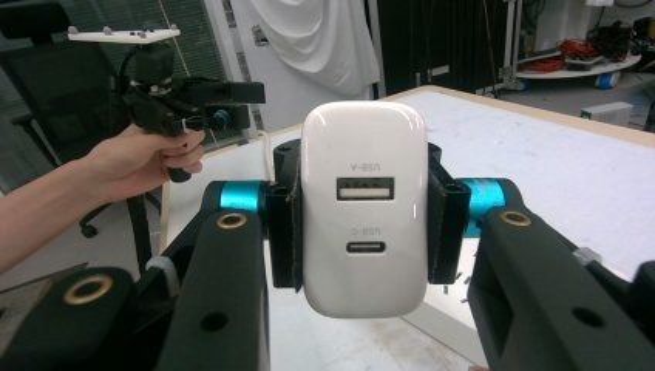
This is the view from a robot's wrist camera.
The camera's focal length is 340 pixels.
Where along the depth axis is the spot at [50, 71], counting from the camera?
Approximately 173.4 cm.
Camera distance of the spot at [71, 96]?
Approximately 179.6 cm.
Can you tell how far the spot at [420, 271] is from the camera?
Approximately 9.1 cm.
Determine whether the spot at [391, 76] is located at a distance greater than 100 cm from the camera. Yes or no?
Yes.
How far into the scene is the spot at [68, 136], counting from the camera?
Approximately 185.4 cm.
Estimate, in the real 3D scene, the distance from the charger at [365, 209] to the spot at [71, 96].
Approximately 225.4 cm.
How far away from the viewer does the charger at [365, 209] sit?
Approximately 8.7 cm.
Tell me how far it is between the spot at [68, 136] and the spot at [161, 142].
Approximately 199.4 cm.
